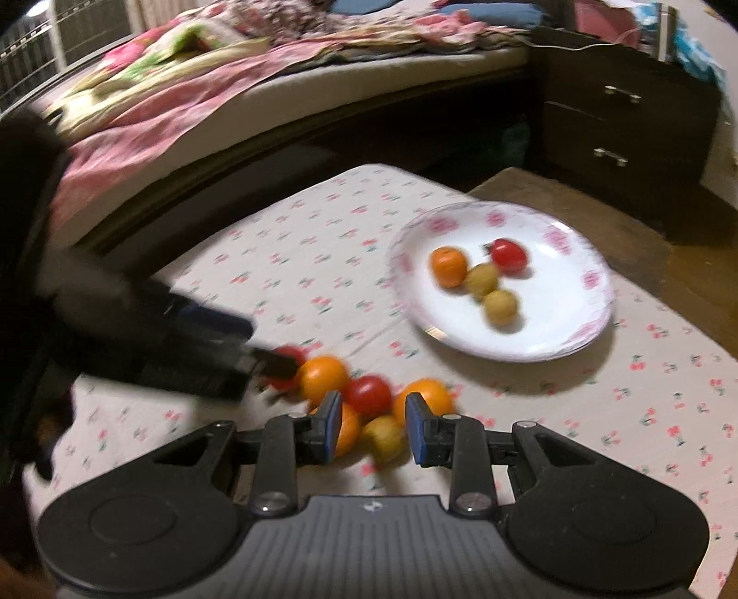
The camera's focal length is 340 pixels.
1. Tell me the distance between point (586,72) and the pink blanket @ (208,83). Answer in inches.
roughly 35.5in
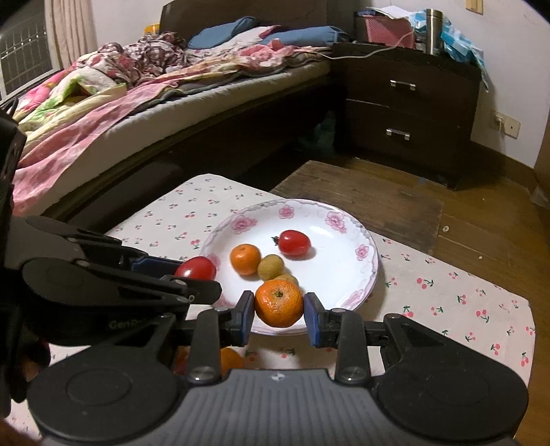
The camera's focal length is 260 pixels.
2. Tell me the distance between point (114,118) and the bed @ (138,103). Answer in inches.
roughly 2.2in
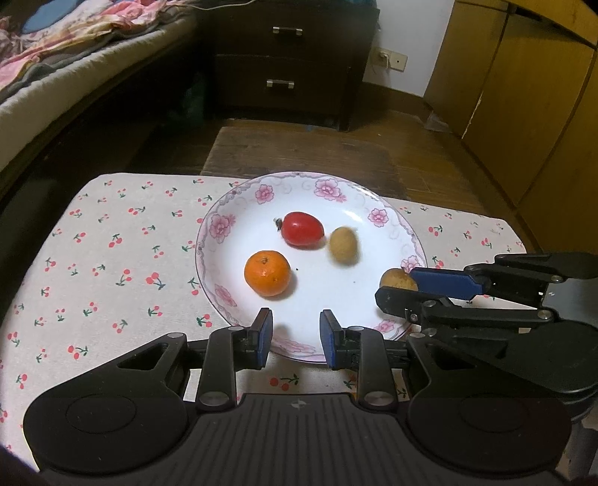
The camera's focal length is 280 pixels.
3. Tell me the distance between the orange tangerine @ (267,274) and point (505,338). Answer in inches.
roughly 6.0in
